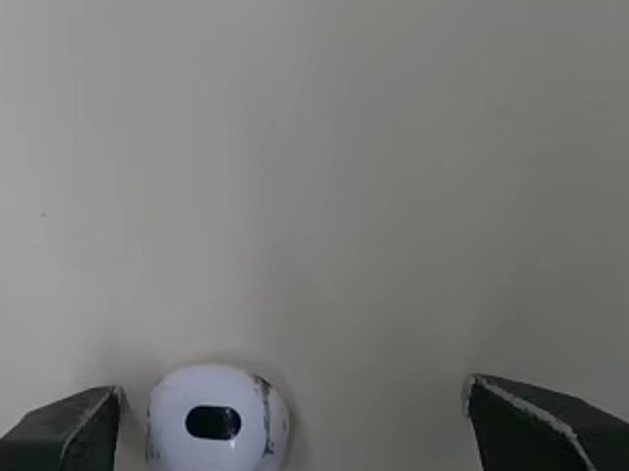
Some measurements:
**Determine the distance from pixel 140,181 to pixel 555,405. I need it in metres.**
0.054 m

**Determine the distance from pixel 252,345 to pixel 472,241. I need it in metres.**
0.030 m

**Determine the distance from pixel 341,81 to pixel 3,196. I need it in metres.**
0.044 m

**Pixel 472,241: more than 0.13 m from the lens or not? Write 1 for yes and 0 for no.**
0

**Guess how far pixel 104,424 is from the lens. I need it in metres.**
0.088 m

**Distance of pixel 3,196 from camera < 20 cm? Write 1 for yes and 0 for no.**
1

